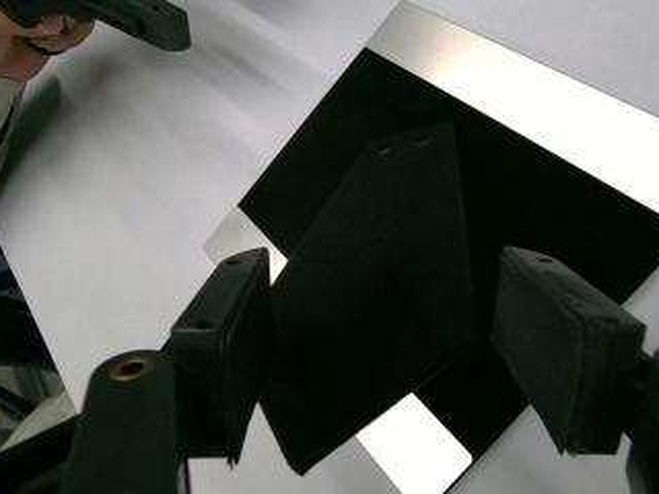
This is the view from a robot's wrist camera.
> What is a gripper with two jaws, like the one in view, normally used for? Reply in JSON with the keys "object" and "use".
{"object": "gripper", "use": "grasping and holding objects"}
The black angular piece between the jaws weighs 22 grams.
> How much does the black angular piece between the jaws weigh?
It weighs 22 grams.
> depth from camera for the point at (279,101)
0.238 metres
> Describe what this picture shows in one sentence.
Two dark gripper jaws are positioned on either side of a black angular piece over a black rectangle with silver edges on a white table, with part of a person's hand at the upper left.
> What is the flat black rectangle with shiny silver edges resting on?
It is resting on a white tabletop.
> Which has the larger distance to the camera, the point at (211,75) or the point at (394,322)?
The point at (211,75)
> The point at (657,357) or the thin black panel near (384,309): which one is farther away from the camera?
The thin black panel near (384,309)
> Which is nearer to the camera, would you say: the point at (561,85) or the point at (460,324)?
The point at (460,324)
